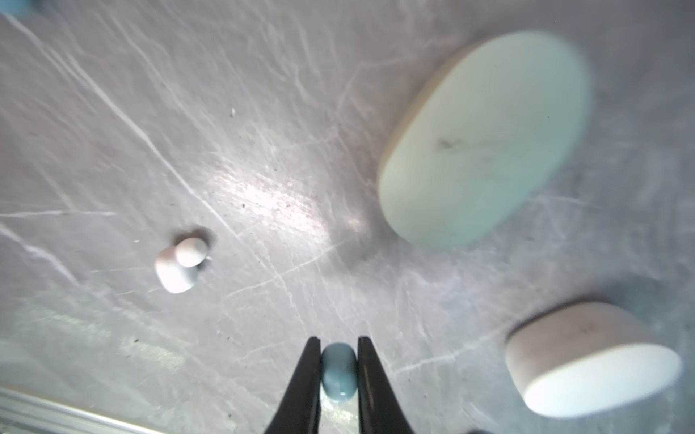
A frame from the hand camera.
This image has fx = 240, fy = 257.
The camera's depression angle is 60°.
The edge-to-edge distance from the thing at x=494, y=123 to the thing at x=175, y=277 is 95 millimetres.
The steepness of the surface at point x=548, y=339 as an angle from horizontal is 87°.
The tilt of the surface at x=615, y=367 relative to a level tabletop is 3°.
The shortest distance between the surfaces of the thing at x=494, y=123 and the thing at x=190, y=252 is 86 millimetres.
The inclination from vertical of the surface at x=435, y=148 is 84°.
